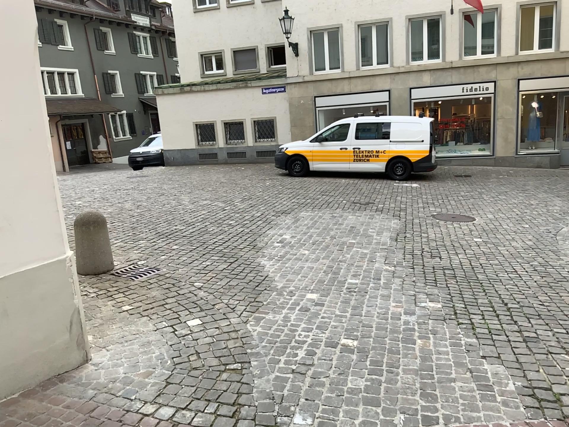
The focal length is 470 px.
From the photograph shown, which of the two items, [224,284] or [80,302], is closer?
[80,302]

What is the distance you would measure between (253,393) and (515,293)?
117 inches

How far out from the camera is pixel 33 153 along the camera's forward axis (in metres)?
2.85

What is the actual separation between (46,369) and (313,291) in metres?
2.42

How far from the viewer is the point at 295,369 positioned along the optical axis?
3115mm

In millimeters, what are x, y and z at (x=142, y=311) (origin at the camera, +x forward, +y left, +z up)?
(4133, 1200, -852)

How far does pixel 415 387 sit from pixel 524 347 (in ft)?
3.55

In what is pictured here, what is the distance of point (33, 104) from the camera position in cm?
284

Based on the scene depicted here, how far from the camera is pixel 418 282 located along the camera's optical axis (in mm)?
4871

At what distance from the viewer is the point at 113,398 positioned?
2.81 metres

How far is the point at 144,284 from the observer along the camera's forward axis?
15.8 feet

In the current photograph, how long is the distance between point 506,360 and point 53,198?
317cm

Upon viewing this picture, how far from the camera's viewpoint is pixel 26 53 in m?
2.81

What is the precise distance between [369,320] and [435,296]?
94 cm

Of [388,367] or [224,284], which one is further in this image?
[224,284]

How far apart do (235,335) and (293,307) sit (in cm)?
75

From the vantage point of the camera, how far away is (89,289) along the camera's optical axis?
4742mm

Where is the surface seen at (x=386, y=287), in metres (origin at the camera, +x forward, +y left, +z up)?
(4.73, -1.07, -0.73)

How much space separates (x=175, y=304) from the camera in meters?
4.27

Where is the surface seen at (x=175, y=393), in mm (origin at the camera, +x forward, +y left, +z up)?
(2842, 625, -1080)
